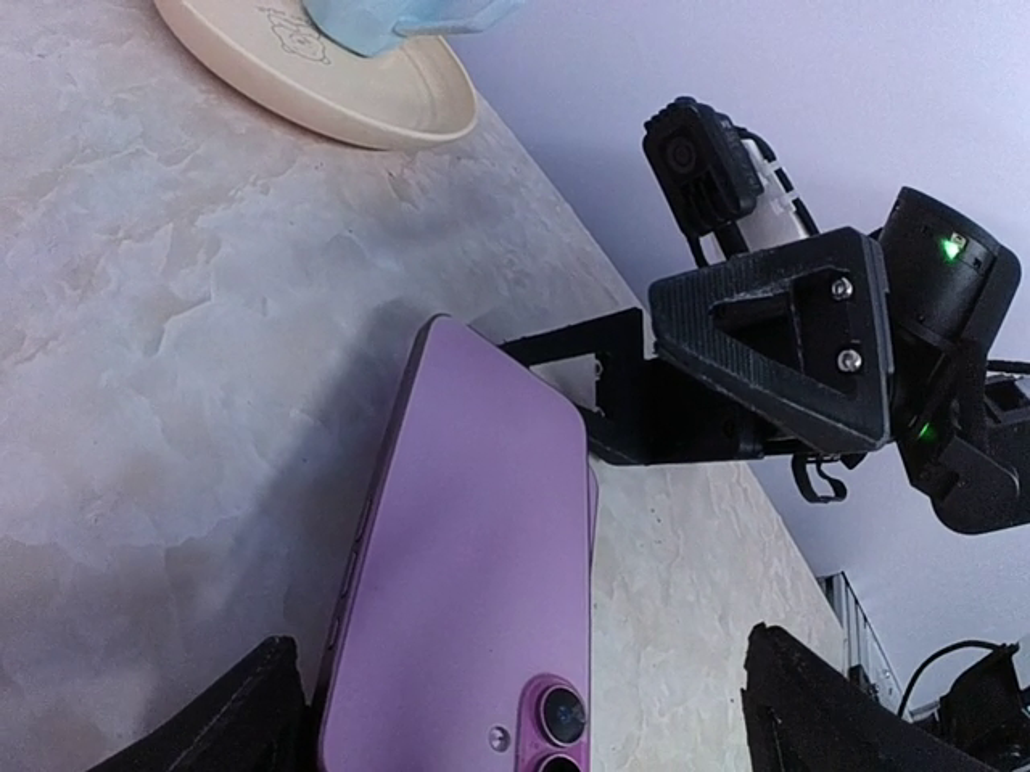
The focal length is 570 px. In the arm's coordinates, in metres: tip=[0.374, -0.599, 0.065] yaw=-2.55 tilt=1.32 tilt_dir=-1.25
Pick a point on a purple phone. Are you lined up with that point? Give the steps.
Purple phone: pixel (456, 671)
Going straight down, the gripper lands at: (449, 686)
Offset right in the image ≈ 0.001 m
Offset up in the image ≈ 0.003 m
Image right, in the arm's axes = (cos(yaw), sin(yaw)) = (cos(-2.55), sin(-2.55)) = (-0.830, -0.558)
Image up, in the arm's axes = (-sin(yaw), cos(yaw)) = (0.558, -0.830)
Move = offset right × image right + offset up × image up = 0.001 × (-0.830, -0.558) + 0.003 × (0.558, -0.830) = (0.001, -0.003) m
Goal = tip + move = (0.374, -0.599) + (0.001, -0.003) = (0.375, -0.602) m
Distance to move = √(0.001² + (-0.003)²) = 0.003 m
Lined up (within 0.02 m)? 0.003 < 0.02, so yes
